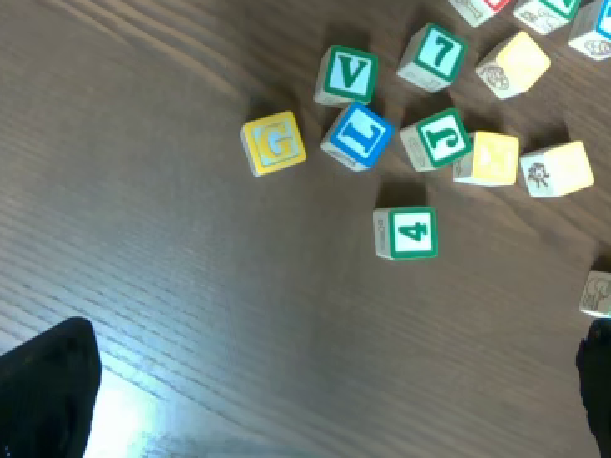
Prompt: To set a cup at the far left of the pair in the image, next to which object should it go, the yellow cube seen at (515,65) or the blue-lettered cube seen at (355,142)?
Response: the blue-lettered cube

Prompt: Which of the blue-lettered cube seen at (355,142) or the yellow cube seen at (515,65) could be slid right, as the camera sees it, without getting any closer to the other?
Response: the yellow cube

